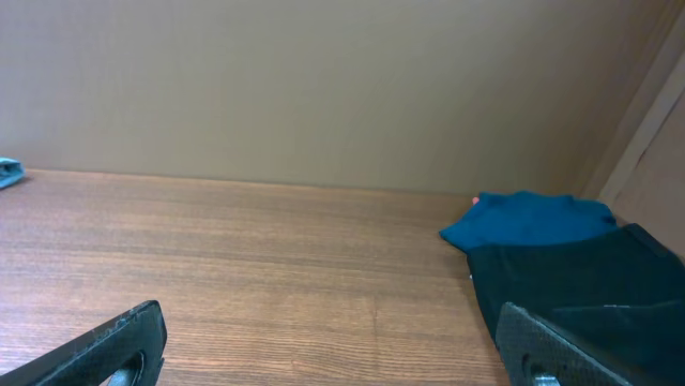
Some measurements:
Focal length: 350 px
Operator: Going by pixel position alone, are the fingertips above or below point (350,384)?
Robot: above
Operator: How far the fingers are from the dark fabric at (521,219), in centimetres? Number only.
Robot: 44.4
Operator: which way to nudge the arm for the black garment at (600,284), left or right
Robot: right
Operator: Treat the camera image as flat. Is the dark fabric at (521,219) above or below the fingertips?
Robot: above
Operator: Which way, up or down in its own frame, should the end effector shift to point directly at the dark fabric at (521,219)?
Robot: down
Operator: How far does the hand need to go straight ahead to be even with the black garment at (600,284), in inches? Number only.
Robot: 9.2
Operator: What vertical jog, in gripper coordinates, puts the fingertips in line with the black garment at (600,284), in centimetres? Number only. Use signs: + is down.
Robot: 17.9
